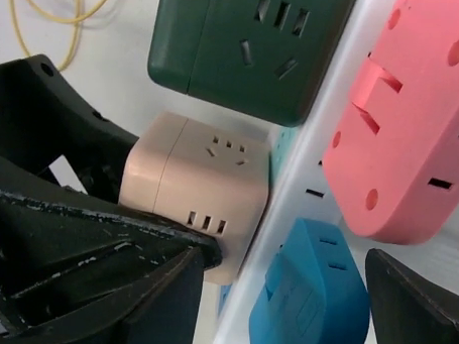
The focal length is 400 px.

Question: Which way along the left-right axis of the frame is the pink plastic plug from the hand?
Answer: right

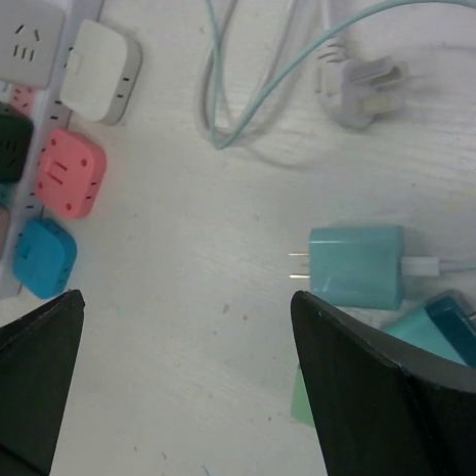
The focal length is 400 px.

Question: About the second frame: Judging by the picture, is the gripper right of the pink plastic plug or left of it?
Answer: right

